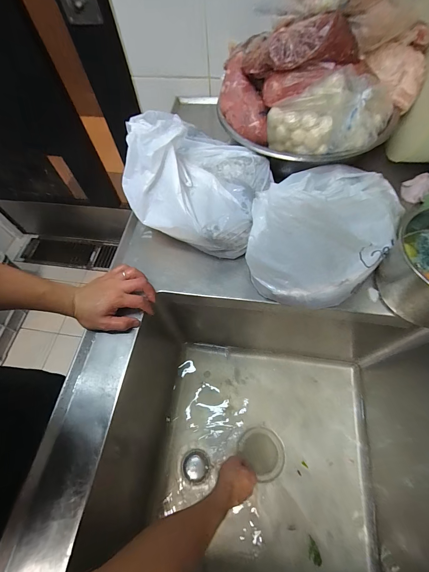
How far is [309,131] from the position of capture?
1.537 ft

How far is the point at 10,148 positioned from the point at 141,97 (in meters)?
0.73

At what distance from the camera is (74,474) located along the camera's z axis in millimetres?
376

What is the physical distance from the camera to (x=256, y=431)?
2.257ft

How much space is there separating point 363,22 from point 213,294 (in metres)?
0.54

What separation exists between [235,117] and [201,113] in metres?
0.33

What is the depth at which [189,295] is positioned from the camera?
50.5 cm

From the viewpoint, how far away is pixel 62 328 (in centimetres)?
136.4

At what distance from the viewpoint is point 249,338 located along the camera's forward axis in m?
0.71

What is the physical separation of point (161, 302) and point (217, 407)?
1.193 ft

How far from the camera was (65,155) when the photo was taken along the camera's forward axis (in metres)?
1.13

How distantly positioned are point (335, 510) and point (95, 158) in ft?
4.73

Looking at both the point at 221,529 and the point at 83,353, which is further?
the point at 221,529

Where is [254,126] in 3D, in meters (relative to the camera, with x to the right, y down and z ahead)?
(0.081, -0.325, 0.537)

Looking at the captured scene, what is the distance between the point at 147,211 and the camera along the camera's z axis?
48.5 cm

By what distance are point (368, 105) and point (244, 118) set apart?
0.22 metres

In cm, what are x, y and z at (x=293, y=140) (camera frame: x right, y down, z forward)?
(14.8, -27.1, 49.0)

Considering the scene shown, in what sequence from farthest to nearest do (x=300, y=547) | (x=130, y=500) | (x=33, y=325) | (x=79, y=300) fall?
(x=33, y=325), (x=130, y=500), (x=300, y=547), (x=79, y=300)

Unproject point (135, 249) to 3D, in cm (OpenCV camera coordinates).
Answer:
(-16.7, -7.6, 55.2)

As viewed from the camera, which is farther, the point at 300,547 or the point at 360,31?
the point at 300,547

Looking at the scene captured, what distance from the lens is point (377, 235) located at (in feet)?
1.46

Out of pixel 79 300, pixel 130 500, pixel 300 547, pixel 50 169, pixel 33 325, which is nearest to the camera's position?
pixel 79 300

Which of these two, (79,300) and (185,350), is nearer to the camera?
(79,300)
